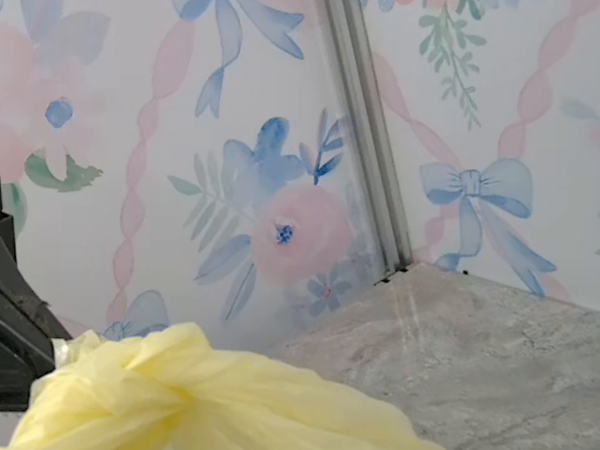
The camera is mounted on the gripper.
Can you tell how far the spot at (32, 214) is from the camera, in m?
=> 0.623
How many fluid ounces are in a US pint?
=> There are 16 US fluid ounces in a US pint.
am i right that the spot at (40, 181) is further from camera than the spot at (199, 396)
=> yes
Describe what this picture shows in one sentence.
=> A crumpled yellow plastic bag is in the foreground, near a grey marbled surface and white walls decorated with pastel flowers and ribbons.
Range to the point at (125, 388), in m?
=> 0.137
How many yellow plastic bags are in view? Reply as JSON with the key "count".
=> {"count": 1}
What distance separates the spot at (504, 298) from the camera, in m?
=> 0.752
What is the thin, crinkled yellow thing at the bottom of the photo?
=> A plastic bag
